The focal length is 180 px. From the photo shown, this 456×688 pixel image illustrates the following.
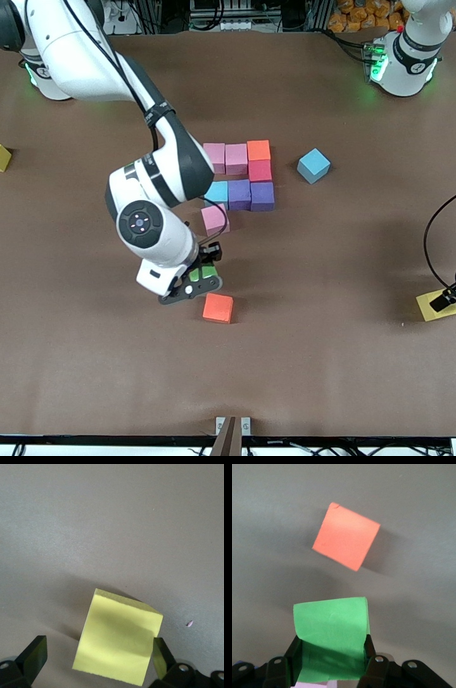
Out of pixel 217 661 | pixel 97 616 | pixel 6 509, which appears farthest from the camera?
pixel 217 661

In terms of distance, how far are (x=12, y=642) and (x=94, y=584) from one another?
11.1 cm

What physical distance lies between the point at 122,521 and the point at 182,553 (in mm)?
80

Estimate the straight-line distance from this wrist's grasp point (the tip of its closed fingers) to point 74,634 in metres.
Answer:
0.05

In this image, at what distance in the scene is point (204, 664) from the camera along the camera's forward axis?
0.22 meters

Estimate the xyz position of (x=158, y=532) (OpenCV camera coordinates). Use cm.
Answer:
(5.3, -4.9, 20.7)

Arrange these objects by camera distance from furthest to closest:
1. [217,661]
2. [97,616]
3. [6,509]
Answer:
[217,661], [6,509], [97,616]

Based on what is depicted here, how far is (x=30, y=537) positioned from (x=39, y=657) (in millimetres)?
126

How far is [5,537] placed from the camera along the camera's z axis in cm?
19.5

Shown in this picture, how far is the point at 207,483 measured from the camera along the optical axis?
0.689ft

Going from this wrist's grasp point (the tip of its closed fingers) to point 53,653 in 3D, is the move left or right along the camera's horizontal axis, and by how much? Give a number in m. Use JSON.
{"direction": "left", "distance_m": 0.055}

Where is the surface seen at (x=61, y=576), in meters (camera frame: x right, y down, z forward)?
(-0.056, 0.000, 0.201)

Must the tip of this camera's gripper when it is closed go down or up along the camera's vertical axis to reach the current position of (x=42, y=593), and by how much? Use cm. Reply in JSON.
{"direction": "up", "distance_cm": 4.5}

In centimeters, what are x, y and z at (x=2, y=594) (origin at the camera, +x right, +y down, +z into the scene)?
(-12.0, 2.0, 19.6)

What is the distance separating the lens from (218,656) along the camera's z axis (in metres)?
0.22

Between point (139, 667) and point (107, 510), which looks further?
point (107, 510)

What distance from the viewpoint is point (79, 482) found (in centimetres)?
19.9

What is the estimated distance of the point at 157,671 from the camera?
0.13m

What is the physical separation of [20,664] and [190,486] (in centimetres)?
23.8

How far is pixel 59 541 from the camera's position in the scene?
7.85 inches

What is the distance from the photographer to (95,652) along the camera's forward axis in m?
0.15

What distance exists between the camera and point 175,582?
0.690 feet

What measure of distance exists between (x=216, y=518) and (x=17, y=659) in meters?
0.24

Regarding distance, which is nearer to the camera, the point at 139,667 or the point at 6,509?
the point at 139,667

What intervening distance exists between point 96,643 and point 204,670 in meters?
0.15

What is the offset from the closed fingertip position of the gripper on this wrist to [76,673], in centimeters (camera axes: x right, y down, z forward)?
(-3.0, 4.8, 4.1)
